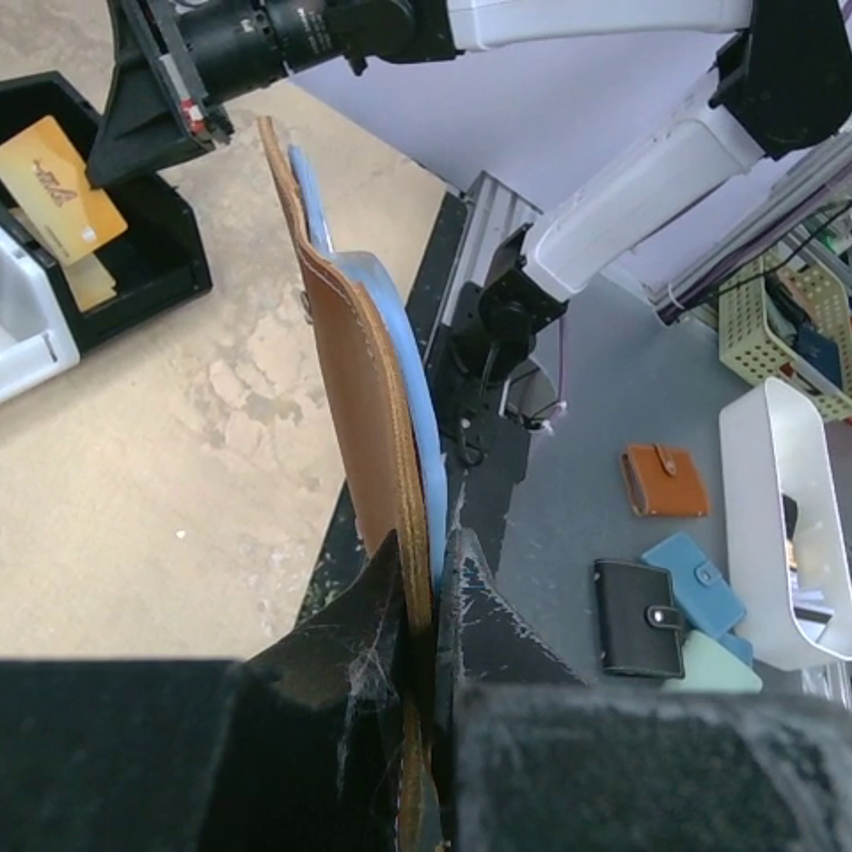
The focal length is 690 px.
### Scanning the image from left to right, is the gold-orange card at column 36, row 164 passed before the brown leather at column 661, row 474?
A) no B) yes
B

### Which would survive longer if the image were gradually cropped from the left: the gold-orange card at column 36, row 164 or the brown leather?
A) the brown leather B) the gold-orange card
A

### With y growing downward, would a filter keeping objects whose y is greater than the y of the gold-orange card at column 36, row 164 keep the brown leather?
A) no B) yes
B

